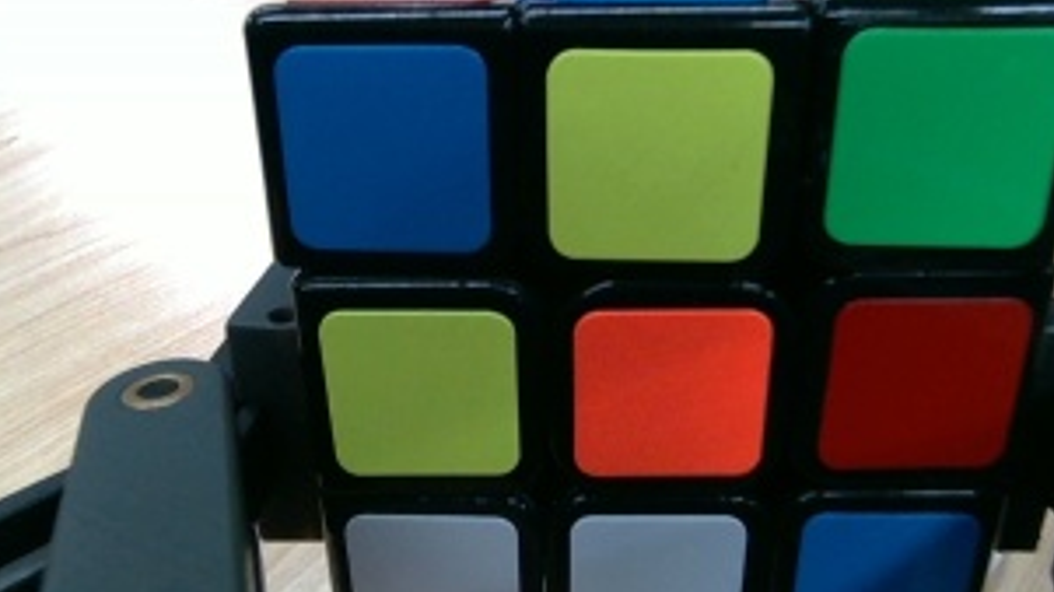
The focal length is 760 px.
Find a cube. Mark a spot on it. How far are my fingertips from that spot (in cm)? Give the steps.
Where the fingertips would meet: pixel (606, 248), depth: about 11.2 cm
Cube: pixel (667, 324), depth: about 6.7 cm
Forward = object depth - fingertip depth = 6.7 - 11.2 = -4.5 cm
Right of the fingertips: about 0.1 cm
Down from the fingertips: about 0.6 cm
Distance = sqrt(forward^2 + right^2 + down^2) = sqrt((-4.5)^2 + 0.1^2 + 0.6^2) = 4.5 cm
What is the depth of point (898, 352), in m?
0.067
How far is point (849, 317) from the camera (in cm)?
6.6
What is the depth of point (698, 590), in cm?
7.5
